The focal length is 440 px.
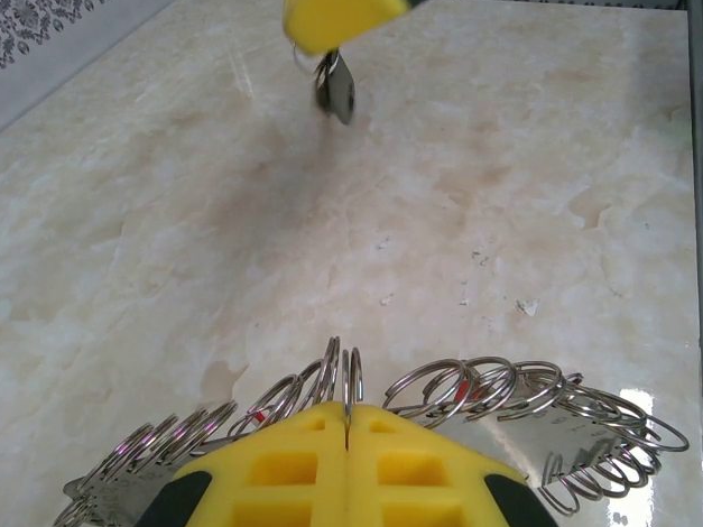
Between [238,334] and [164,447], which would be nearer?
[164,447]

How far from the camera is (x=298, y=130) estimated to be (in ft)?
1.477

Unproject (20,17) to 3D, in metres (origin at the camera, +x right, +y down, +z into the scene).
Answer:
(-0.410, -0.305, 0.537)

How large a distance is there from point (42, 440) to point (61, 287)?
12.7 cm

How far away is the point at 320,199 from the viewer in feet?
1.268

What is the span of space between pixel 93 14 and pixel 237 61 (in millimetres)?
249

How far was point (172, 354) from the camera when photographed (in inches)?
12.09

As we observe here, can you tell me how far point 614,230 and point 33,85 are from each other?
0.683 metres

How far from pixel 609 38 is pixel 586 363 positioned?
41.2 centimetres

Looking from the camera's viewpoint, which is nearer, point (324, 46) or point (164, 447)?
point (164, 447)

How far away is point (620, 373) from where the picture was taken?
26.8cm

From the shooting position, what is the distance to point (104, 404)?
0.949 ft

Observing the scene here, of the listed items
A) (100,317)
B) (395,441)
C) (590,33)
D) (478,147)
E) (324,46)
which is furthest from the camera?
(590,33)

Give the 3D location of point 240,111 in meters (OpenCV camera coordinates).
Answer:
(-0.122, -0.167, 0.483)

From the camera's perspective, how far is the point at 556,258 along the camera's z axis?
12.72 inches

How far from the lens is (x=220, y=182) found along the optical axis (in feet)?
1.359

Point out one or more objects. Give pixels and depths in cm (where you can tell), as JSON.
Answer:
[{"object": "small dark key", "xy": [336, 92]}, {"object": "table", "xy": [162, 218], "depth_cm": 39.3}, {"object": "keyring", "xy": [475, 391]}]

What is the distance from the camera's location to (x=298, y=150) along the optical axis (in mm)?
431
